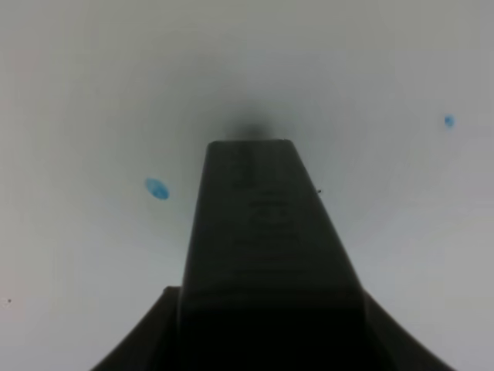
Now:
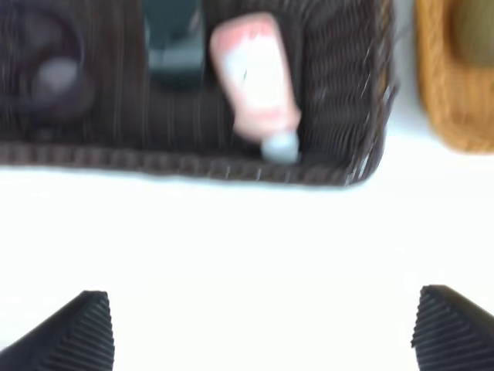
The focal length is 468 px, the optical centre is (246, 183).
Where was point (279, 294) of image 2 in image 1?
out of view
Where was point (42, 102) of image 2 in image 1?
out of view
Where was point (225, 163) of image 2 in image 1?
out of view
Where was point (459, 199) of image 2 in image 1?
out of view
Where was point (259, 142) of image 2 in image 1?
out of view
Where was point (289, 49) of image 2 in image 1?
out of view
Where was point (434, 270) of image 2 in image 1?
out of view
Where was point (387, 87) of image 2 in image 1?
out of view
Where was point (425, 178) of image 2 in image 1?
out of view
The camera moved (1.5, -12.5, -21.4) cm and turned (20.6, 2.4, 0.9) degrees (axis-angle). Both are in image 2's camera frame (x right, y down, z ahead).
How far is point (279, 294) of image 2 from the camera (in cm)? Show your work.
In image 1: out of view, so can't triangulate
Depth by eye ≈ 39.4 cm
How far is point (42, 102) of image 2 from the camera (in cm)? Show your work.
In image 1: out of view, so can't triangulate
Depth by eye ≈ 36.7 cm
